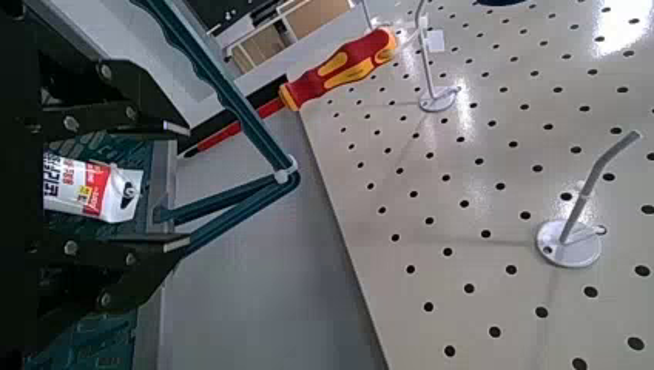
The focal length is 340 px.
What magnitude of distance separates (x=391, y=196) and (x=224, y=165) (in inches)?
10.98

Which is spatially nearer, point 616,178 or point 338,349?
point 616,178

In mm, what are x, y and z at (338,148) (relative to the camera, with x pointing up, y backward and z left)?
(40, -344, -10)

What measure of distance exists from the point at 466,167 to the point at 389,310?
12.8 centimetres

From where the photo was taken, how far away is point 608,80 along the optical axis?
259 mm

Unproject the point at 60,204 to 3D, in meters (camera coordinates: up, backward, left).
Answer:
(-0.013, -0.245, 0.198)

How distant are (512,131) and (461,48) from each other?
0.431 ft

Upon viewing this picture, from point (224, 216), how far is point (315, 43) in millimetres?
381

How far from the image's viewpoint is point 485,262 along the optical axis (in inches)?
8.71

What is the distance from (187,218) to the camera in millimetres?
252

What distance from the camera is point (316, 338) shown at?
27.6cm

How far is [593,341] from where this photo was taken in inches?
6.94

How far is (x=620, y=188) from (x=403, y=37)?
28.5 cm

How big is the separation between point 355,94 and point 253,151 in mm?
166

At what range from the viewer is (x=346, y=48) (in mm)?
258

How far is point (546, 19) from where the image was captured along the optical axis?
0.324 m

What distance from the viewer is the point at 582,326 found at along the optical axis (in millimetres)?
182

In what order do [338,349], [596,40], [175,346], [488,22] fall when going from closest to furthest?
[338,349] < [596,40] < [175,346] < [488,22]

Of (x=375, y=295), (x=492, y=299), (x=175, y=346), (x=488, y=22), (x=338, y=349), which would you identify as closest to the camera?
(x=492, y=299)

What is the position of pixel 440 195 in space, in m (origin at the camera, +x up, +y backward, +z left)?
(-0.006, -0.264, -0.089)

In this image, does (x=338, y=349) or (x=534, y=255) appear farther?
(x=338, y=349)

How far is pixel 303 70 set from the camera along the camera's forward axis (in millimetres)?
466

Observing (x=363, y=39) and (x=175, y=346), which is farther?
(x=175, y=346)
